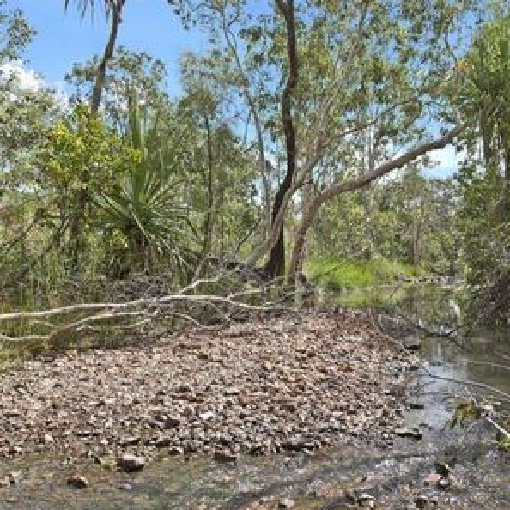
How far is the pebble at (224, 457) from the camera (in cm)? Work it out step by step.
Endpoints: (213, 456), (237, 457)
Real size ≈ 17.8 cm
Apparent size = √((237 - 213)² + (457 - 456)²) = 24 px
Focal length ≈ 710 px
Distance = focal length · real size / apparent size = 710 · 17.8 / 24 = 526.6 cm
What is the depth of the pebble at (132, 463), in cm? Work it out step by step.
Endpoints: (116, 461), (145, 465)
Real size ≈ 20.2 cm
Apparent size = √((145 - 116)² + (465 - 461)²) = 29 px
Distance = focal length · real size / apparent size = 710 · 20.2 / 29 = 494.6 cm
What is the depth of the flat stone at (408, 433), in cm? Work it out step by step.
Endpoints: (394, 431), (423, 435)
Real size ≈ 24.2 cm
Apparent size = √((423 - 394)² + (435 - 431)²) = 29 px
Distance = focal length · real size / apparent size = 710 · 24.2 / 29 = 592.5 cm
